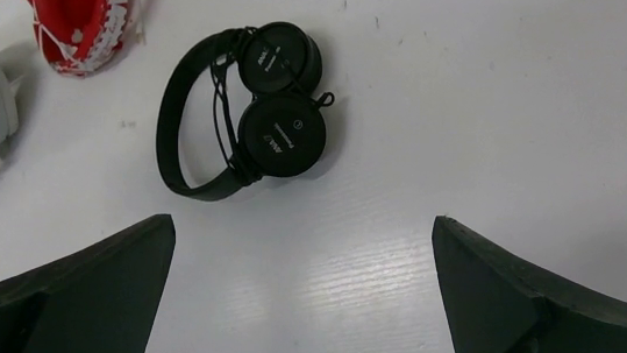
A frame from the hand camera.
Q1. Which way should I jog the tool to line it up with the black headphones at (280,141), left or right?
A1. Horizontally, the black headphones at (280,141) are offset from the gripper to the left.

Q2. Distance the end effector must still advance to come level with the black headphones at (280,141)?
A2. Along where the gripper points, the separation between its tips and the black headphones at (280,141) is 6.2in.

